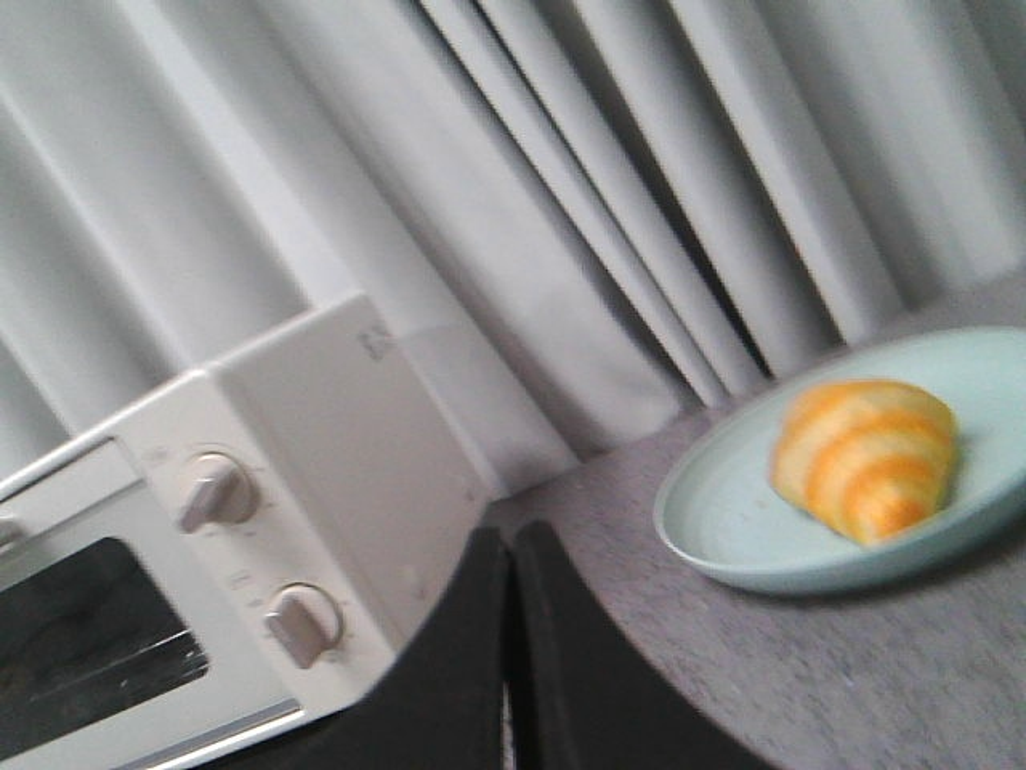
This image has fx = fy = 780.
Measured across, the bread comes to 81mm.
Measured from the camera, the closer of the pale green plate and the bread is the bread.
